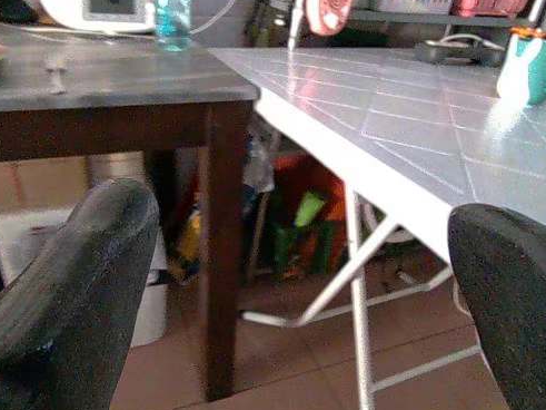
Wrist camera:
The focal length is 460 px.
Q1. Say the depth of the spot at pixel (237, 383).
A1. Around 105.2 cm.

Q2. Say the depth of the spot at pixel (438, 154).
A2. Around 46.9 cm.

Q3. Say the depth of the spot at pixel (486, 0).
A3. Around 113.0 cm.

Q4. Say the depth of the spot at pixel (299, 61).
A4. Around 86.0 cm.

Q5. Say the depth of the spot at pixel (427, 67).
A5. Around 90.5 cm.

